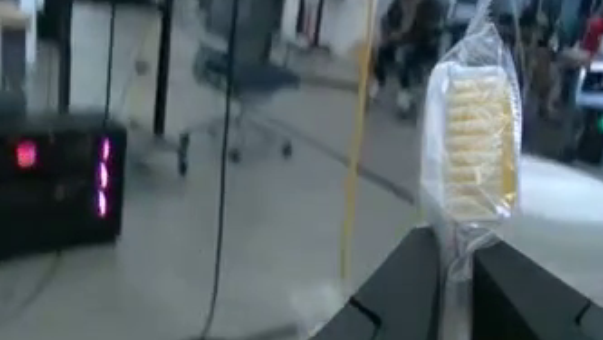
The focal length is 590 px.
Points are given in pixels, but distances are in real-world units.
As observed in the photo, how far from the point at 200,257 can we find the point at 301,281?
0.415m

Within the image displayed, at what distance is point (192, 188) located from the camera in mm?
3049

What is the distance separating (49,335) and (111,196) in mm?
646

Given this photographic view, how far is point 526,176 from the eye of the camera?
323mm

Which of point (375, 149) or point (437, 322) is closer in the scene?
point (437, 322)

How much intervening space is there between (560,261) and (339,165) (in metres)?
3.443

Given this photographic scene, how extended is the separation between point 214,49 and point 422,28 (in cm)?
201.3

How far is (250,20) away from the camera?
141.47 inches

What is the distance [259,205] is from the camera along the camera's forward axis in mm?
2970

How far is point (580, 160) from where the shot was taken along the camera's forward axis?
14.267ft

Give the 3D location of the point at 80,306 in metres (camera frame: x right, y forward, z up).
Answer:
(-0.691, 2.008, -0.433)

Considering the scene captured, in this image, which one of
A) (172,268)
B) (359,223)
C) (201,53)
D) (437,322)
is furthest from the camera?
(201,53)

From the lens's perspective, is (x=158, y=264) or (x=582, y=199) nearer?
(x=582, y=199)

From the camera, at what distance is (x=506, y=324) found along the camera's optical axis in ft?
0.247

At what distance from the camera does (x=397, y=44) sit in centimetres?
492.2

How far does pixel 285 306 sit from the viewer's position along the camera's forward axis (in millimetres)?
2123

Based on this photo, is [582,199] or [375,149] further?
[375,149]

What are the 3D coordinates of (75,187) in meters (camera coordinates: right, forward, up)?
(-0.815, 2.296, -0.060)

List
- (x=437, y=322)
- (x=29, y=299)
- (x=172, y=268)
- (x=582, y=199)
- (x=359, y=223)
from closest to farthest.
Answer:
1. (x=437, y=322)
2. (x=582, y=199)
3. (x=29, y=299)
4. (x=172, y=268)
5. (x=359, y=223)

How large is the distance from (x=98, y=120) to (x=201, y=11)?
48.63 inches

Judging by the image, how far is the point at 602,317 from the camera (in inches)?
2.62

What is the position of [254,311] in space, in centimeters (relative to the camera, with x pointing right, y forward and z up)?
(-15.2, 206.8, -48.4)

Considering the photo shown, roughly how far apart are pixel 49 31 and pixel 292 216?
144.4 centimetres
